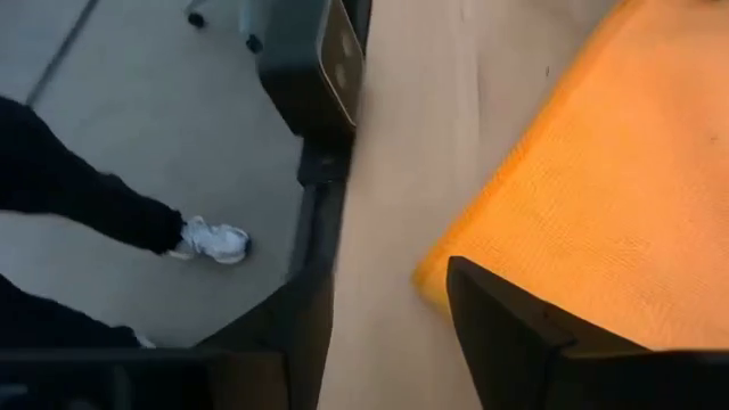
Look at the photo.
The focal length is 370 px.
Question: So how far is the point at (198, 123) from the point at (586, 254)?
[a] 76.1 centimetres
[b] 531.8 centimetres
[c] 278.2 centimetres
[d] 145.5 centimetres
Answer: d

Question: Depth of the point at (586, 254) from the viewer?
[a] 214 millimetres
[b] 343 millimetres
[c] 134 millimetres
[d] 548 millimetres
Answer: c

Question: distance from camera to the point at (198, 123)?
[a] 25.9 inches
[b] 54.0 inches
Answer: b

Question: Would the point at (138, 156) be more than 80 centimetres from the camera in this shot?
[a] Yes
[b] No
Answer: a

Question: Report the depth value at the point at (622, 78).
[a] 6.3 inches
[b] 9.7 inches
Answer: a

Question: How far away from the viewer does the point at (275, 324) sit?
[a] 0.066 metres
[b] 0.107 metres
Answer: a

